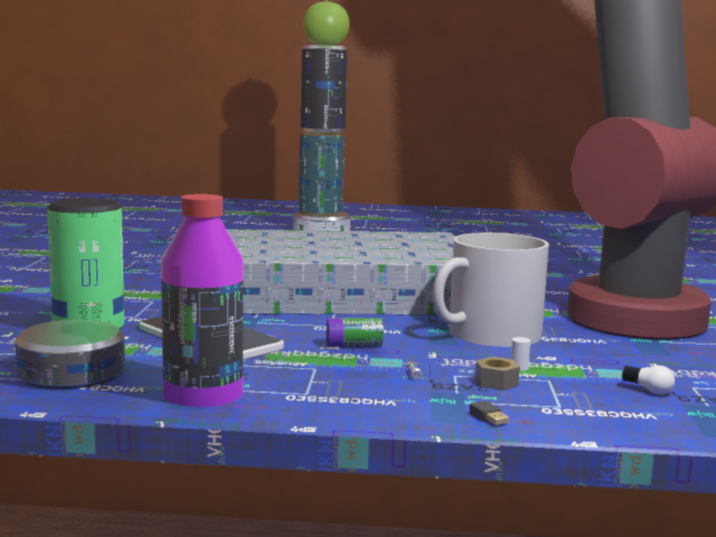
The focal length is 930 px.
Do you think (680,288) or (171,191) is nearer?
(680,288)

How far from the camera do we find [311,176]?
135.3 cm

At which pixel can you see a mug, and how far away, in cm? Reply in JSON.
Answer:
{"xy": [493, 288], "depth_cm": 86.0}

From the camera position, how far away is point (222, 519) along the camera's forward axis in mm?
1889

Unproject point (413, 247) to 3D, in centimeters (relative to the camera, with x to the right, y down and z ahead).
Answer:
(6.2, -2.3, 104.9)

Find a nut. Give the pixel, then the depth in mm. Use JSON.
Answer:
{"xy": [497, 373], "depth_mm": 749}

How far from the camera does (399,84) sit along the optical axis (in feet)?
5.562

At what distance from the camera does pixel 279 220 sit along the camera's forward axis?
152.6cm

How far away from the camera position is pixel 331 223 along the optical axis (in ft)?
4.449

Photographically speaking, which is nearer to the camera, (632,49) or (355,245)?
(632,49)

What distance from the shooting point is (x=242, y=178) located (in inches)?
68.93

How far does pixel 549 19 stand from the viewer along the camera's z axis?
1655mm

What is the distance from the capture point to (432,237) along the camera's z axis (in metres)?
1.114

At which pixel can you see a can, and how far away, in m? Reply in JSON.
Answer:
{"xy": [86, 260], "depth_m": 0.838}

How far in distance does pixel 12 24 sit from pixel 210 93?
388 millimetres

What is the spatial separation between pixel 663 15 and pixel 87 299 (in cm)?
60.5

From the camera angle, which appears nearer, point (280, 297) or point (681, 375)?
point (681, 375)

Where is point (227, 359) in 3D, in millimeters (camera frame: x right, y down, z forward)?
(-98, 68, 696)

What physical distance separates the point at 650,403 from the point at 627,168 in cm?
25.9

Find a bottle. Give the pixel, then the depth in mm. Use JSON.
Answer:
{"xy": [203, 309], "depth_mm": 679}

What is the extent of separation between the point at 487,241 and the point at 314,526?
3.631ft
